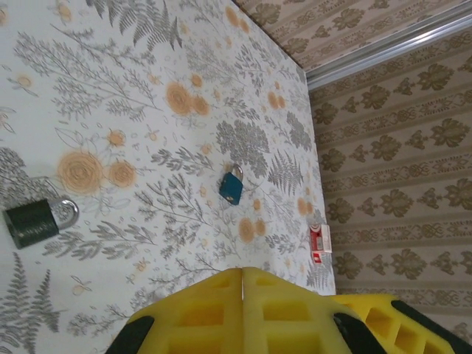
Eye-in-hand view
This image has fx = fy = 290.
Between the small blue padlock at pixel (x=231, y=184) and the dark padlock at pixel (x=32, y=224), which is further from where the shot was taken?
The small blue padlock.
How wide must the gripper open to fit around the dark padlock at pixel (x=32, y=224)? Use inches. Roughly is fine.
1 in.
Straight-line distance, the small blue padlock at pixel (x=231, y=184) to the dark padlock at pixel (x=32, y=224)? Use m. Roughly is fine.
0.26 m.
